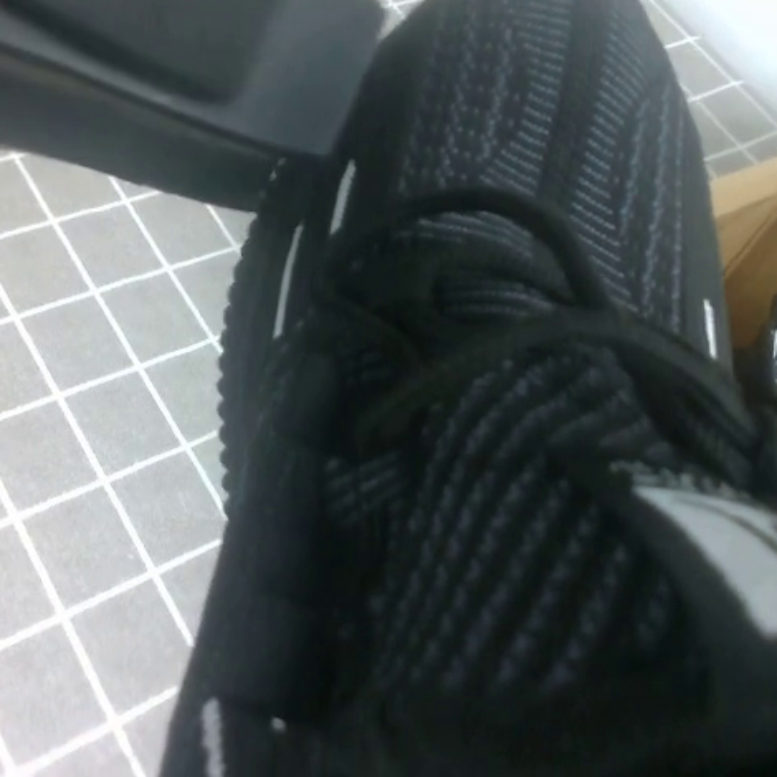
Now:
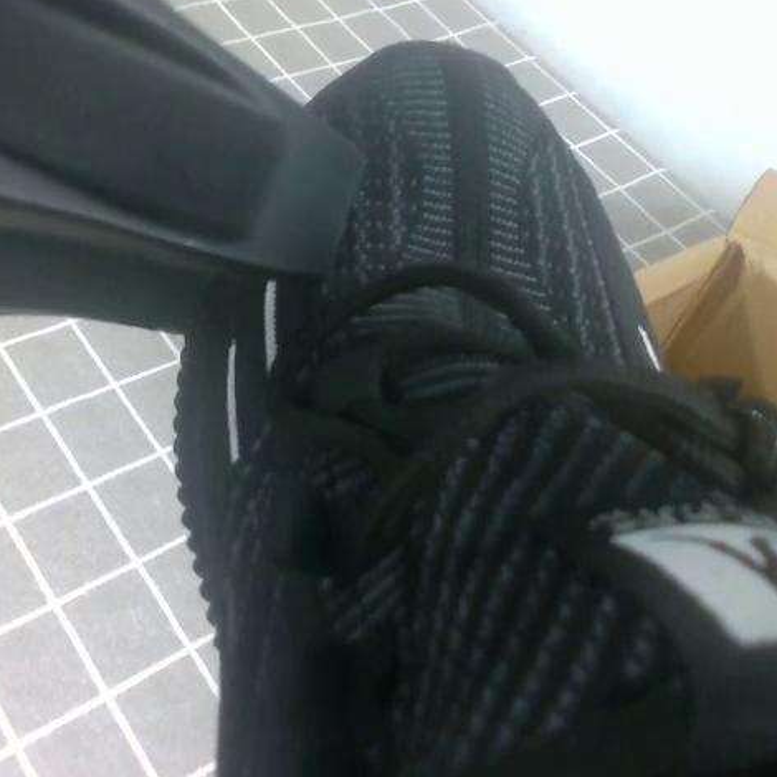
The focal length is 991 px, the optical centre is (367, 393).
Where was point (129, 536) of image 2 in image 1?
[179, 420]
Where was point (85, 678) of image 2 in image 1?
[132, 554]
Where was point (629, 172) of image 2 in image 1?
[706, 83]
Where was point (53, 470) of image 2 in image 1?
[105, 349]
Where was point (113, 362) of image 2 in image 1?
[166, 246]
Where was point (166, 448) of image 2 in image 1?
[217, 335]
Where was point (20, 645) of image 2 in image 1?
[69, 518]
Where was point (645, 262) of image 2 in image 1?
[716, 177]
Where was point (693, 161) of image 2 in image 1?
[774, 74]
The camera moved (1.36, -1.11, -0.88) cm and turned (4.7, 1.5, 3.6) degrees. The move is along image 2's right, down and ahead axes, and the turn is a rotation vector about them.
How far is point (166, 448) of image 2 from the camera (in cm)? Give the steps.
Same point in image 1: (217, 335)
Lens distortion: small
With the camera's turn undone = (217, 335) rotated by (-4.7, -1.5, -3.6) degrees = (190, 427)
Disparity in x = 190 − 166 = 24 px
Pixels from centre = 190 − 367 = -177 px
Depth = (focal length × move right − pixels from centre × move ahead) / disparity = (991 × 1.36 − (-177) × (-0.88)) / 24 = (1347.76 − 155.76) / 24 = 1192 / 24 = 49.7 cm
